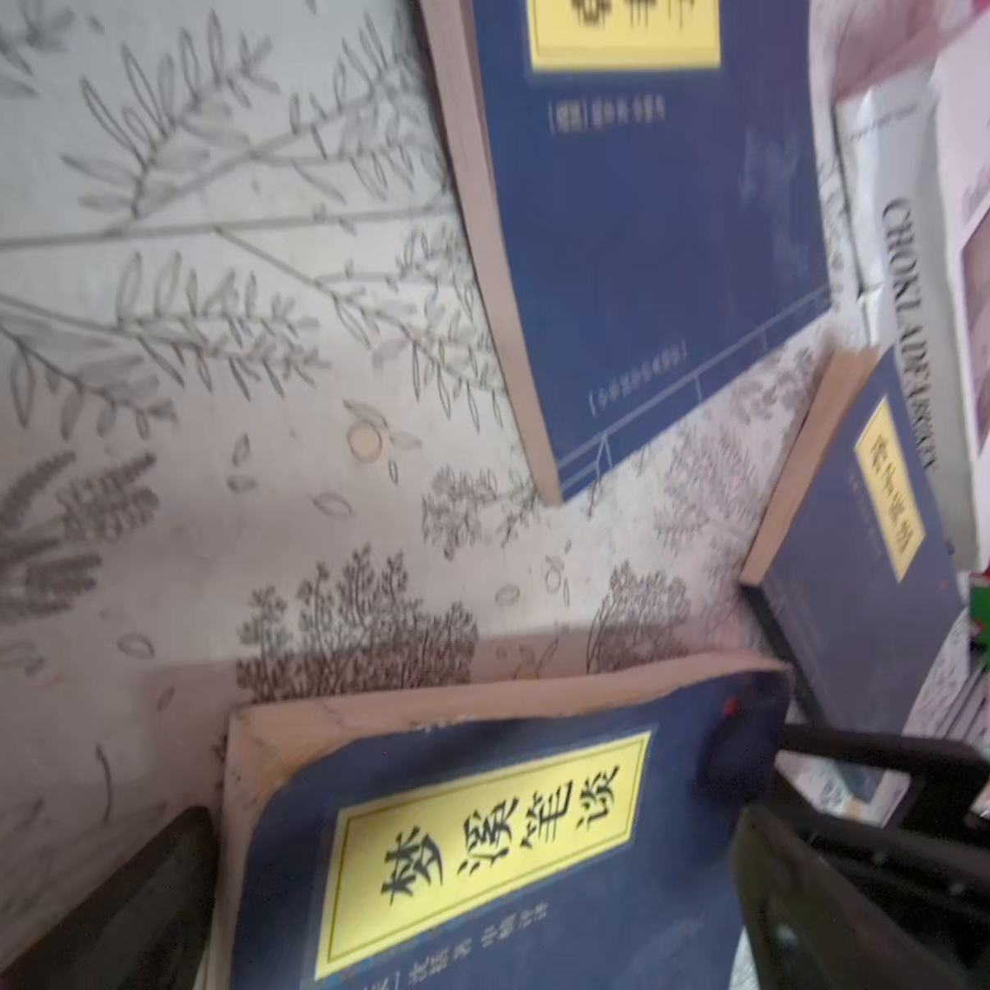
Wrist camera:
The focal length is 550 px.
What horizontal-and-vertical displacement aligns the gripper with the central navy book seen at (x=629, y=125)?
Right by 4.1 centimetres, up by 10.9 centimetres
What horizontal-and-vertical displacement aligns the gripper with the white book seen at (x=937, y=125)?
Right by 19.5 centimetres, up by 12.2 centimetres
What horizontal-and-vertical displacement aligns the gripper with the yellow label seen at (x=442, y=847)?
Left by 0.6 centimetres, down by 1.7 centimetres
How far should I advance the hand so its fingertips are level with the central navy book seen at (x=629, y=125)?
10.8 centimetres
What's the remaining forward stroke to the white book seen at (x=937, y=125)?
21.1 centimetres
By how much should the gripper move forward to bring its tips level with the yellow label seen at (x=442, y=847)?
1.1 centimetres
